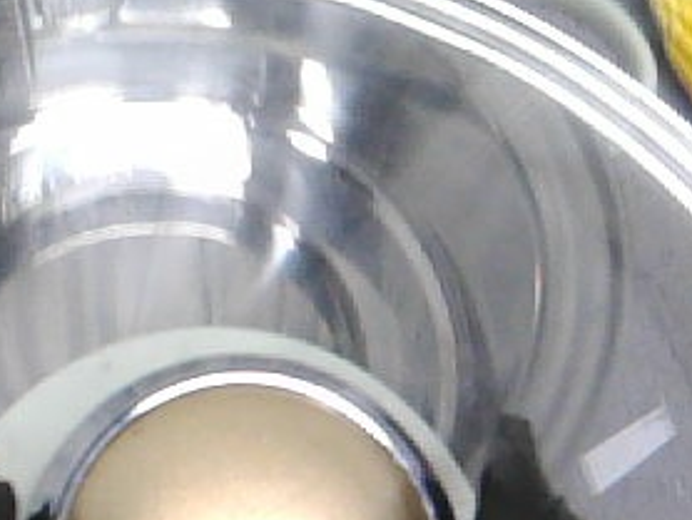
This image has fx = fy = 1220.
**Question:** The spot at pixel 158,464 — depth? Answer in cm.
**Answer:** 11.5

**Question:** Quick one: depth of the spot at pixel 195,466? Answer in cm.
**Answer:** 11.5

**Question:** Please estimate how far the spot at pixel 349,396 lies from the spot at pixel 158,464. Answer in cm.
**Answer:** 2.0

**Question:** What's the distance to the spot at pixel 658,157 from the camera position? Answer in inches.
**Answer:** 7.4

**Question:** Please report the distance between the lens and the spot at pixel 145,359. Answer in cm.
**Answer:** 13.5

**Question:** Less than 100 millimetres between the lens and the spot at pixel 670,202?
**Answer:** No.

